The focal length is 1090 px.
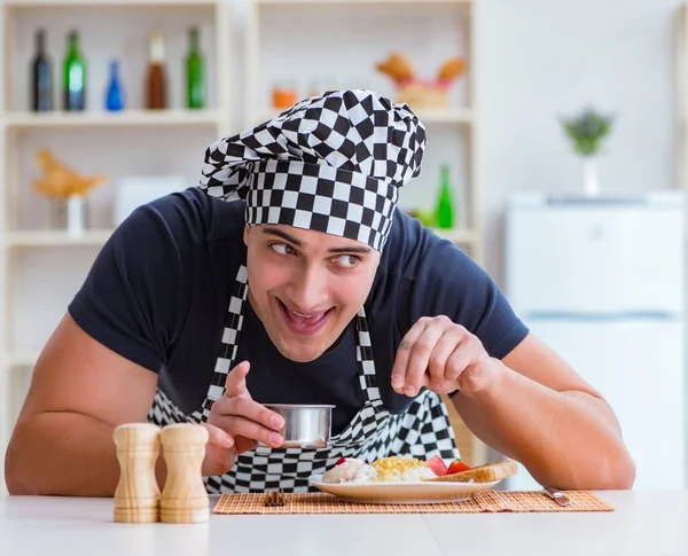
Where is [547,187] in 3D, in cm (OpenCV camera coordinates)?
(90, -40, 480)

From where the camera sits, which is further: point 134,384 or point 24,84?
point 24,84

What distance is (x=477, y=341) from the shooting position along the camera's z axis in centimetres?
156

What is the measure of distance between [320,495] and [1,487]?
264 centimetres

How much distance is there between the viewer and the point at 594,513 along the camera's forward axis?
1.38 metres

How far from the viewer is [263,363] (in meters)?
1.83

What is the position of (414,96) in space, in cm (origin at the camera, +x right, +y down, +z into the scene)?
(29, -75, 454)

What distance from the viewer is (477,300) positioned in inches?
72.0

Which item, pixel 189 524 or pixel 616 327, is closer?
pixel 189 524

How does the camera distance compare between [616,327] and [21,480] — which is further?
[616,327]

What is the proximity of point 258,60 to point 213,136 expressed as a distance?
1.29 feet

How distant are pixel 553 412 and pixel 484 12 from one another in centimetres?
338

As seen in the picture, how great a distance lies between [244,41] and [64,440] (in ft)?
11.0

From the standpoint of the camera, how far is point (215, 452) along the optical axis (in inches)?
59.0

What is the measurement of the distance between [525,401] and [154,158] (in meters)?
3.36

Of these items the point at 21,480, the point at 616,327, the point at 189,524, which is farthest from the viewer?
the point at 616,327

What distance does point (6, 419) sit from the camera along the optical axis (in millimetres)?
4602

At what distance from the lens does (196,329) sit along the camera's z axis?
5.96ft

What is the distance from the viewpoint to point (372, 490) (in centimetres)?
141

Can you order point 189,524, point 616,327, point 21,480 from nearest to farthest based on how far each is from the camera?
point 189,524
point 21,480
point 616,327

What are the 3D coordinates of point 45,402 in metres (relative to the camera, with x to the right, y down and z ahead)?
(-0.47, 0.20, 1.72)

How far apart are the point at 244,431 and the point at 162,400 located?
61 cm

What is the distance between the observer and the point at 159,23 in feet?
15.7
